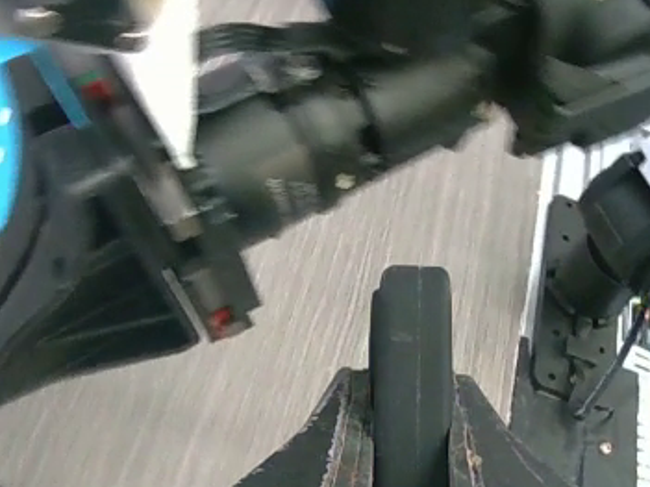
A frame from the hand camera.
I'd like the distance from the camera to the point at <139, 347>. -> 10 in
I'd like the distance from the camera to the point at <130, 460>. -> 17 in
I'd like the distance from the camera to the point at <547, 95>. -> 9 in
I'd like the distance from the camera to the point at <306, 413>. -> 18 in
I'd like the distance from the camera to the point at <419, 184>. -> 24 in
I'd like the distance from the camera to the point at <312, 224>. -> 22 in
For this image, determine the depth of the point at <397, 158>. -> 10 in
